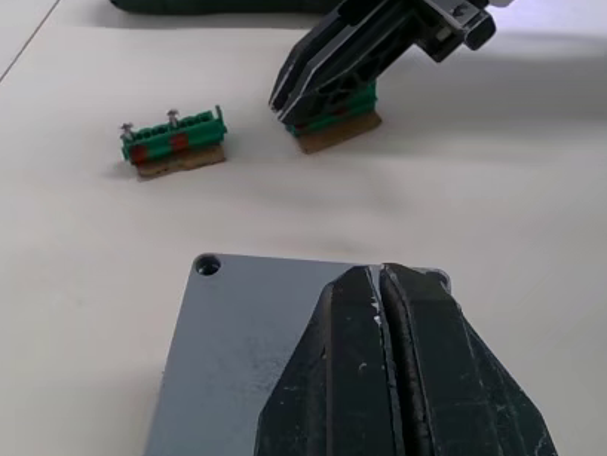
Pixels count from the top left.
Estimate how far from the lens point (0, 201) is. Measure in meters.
0.273 meters or so.
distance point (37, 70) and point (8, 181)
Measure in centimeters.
Looks like 8.6 centimeters.
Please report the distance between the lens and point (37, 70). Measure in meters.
Point (37, 70) sits about 0.335 meters away.
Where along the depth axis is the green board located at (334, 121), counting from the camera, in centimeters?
It's about 29.2 centimeters away.
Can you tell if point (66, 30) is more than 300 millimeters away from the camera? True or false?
true
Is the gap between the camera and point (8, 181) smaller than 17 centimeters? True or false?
false
